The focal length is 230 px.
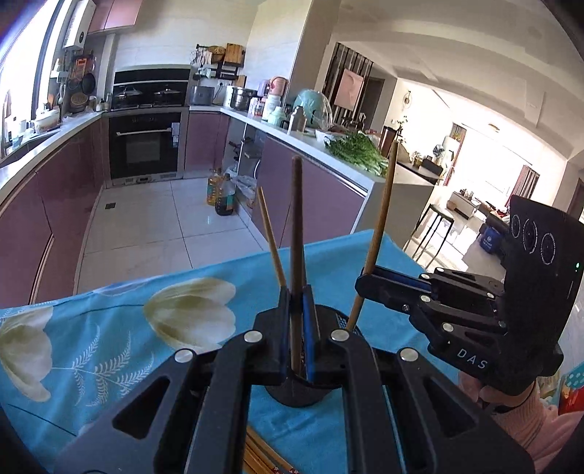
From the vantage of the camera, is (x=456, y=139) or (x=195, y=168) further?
(x=456, y=139)

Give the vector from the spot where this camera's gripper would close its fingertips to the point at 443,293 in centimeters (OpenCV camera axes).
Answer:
(11.6, 1.0, 1.2)

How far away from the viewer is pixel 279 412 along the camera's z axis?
0.628 feet

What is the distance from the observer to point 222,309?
0.285 meters

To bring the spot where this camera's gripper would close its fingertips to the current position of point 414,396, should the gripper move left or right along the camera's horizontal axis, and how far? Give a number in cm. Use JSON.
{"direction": "right", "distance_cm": 3.7}

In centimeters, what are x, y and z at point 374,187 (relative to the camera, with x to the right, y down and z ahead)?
(27.8, -16.7, 73.1)

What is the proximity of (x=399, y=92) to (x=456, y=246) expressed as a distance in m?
3.281

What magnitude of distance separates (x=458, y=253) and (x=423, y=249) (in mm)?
1127

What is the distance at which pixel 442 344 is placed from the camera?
9.0cm

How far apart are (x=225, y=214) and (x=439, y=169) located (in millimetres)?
2463

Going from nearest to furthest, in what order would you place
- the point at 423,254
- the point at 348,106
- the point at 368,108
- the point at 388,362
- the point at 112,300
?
the point at 388,362 → the point at 112,300 → the point at 423,254 → the point at 348,106 → the point at 368,108

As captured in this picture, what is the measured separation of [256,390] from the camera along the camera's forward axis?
20.8cm

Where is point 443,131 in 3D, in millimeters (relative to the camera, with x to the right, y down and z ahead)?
(3983, -2780, 4551)

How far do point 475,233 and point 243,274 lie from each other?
5006 millimetres

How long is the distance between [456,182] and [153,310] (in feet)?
20.371

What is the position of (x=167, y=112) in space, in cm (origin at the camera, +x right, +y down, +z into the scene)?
(-121.0, -117.1, 165.9)

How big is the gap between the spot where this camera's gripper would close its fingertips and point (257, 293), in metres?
0.205

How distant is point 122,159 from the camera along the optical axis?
164.0 centimetres

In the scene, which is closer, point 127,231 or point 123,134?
point 127,231

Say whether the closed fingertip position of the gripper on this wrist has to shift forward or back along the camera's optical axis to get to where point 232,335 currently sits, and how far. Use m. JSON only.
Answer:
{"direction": "forward", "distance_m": 0.130}

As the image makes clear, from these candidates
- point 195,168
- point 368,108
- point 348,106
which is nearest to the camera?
point 195,168

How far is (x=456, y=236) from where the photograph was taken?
3333 millimetres

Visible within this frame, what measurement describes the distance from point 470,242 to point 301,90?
152.21 inches

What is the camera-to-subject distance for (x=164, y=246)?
1.347 meters

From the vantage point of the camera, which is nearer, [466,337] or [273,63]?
[466,337]

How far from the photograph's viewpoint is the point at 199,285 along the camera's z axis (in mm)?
293

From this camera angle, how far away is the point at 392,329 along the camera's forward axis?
12.72 inches
